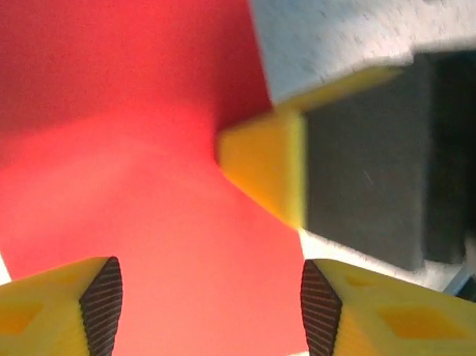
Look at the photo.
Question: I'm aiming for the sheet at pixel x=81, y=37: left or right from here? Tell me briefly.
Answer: Aligning the TCP with the sheet at pixel x=81, y=37 requires a shift to the left.

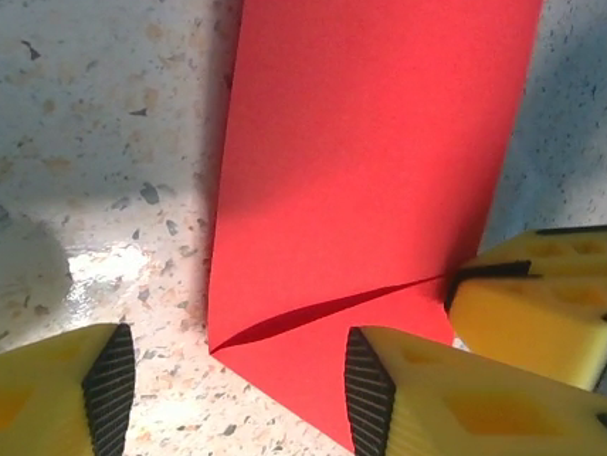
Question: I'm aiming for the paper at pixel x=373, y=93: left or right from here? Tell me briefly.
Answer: Aligning the TCP with the paper at pixel x=373, y=93 requires a shift to the right.

